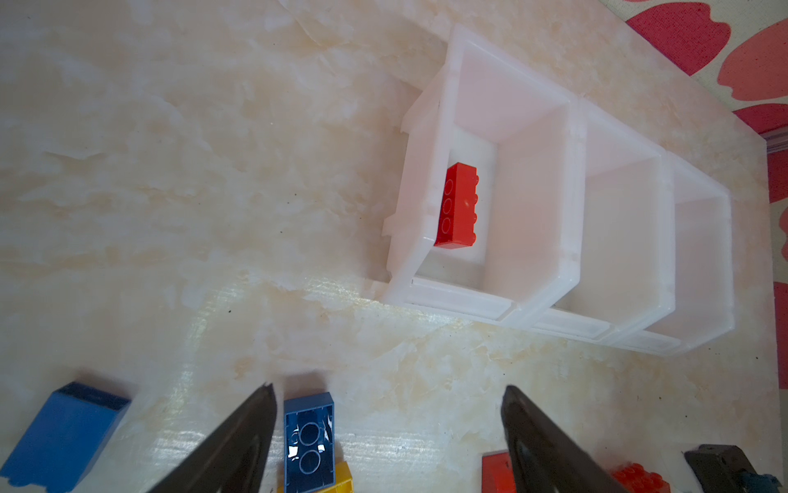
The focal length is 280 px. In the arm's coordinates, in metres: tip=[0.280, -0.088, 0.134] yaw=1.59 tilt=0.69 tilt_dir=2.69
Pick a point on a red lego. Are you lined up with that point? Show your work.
Red lego: at (458, 208)
Going straight down, the gripper lands at: (328, 335)
Error right in the image ≈ 0.098 m
Error up in the image ≈ 0.092 m
Image right, in the arm's axes = (cos(yaw), sin(yaw)) = (cos(1.59), sin(1.59)) = (-0.019, 1.000)
Image up, in the arm's axes = (-sin(yaw), cos(yaw)) = (-1.000, -0.019)
Move = error right × image right + error up × image up = 0.098 × (-0.019, 1.000) + 0.092 × (-1.000, -0.019) = (-0.094, 0.096) m
New position = tip + move = (0.280, -0.088) + (-0.094, 0.096) = (0.186, 0.008) m
Distance to move = √((-0.094)² + 0.096²) = 0.134 m
Lined up (within 0.02 m)? 0.134 ≥ 0.02, so no
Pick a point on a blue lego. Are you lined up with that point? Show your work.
Blue lego: at (310, 475)
Going straight down, the gripper lands at: (328, 335)
Error right in the image ≈ -0.012 m
Error up in the image ≈ -0.078 m
Image right, in the arm's axes = (cos(yaw), sin(yaw)) = (cos(1.59), sin(1.59)) = (-0.019, 1.000)
Image up, in the arm's axes = (-sin(yaw), cos(yaw)) = (-1.000, -0.019)
Move = error right × image right + error up × image up = -0.012 × (-0.019, 1.000) + (-0.078) × (-1.000, -0.019) = (0.078, -0.011) m
New position = tip + move = (0.280, -0.088) + (0.078, -0.011) = (0.358, -0.099) m
Distance to move = √(0.078² + (-0.011)²) = 0.079 m
Lined up (within 0.02 m)? 0.079 ≥ 0.02, so no
